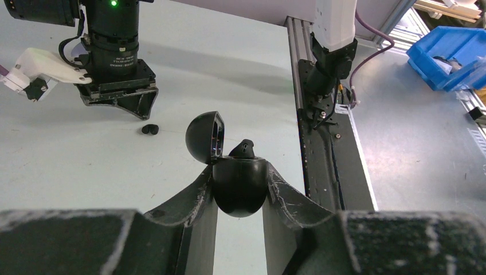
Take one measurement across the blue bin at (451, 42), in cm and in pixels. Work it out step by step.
Real size ~ 18.0 cm
Edges: (446, 27), (446, 90)
Size in pixels = 90 - 27 = 63 px
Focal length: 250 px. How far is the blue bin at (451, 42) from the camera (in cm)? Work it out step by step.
Depth = focal length * real size / size in pixels = 250 * 18.0 / 63 = 71.4 cm
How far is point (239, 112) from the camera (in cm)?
49.3
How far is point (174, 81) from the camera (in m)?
0.502
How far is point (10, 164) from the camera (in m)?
0.343
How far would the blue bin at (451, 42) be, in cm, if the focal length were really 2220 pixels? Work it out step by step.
Depth = focal length * real size / size in pixels = 2220 * 18.0 / 63 = 634.3 cm
